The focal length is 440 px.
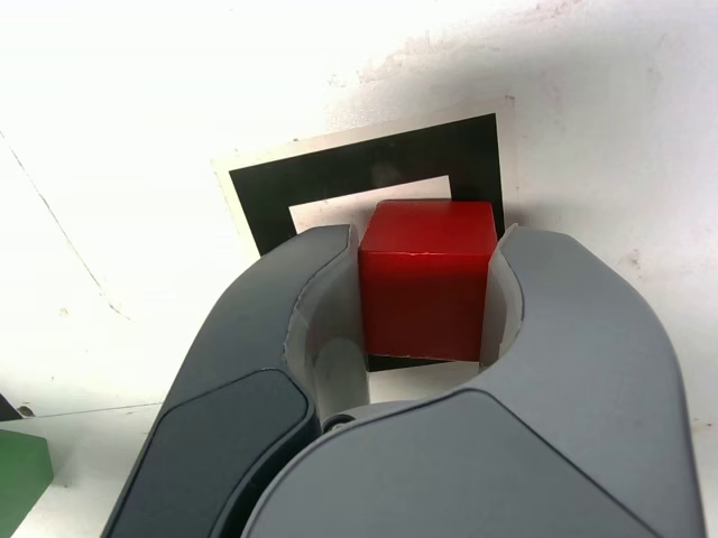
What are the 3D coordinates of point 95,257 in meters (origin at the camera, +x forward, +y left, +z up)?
(0.188, 0.112, 0.005)

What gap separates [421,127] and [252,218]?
7.3 centimetres

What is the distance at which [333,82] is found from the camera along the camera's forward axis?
0.481ft

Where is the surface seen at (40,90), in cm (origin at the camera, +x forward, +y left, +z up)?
(15.5, 11.2, 6.4)

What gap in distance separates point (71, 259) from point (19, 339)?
0.206ft

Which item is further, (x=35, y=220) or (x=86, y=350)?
(x=86, y=350)

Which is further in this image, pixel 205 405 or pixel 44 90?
pixel 44 90

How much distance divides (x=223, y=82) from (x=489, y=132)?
0.093 metres

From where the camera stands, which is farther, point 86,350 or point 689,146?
point 86,350

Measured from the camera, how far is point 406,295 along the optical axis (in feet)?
0.404

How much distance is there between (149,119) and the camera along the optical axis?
157mm

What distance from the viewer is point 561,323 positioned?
74mm

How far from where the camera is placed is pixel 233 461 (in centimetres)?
6.2

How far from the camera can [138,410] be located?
0.235m

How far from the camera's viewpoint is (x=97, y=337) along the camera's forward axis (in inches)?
8.29

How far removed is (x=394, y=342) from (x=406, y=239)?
0.101 ft

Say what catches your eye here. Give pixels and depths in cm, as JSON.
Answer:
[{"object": "green cube", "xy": [20, 481], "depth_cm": 23.8}, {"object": "red cube", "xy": [425, 279], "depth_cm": 12.0}]

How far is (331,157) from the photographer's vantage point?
6.28 inches
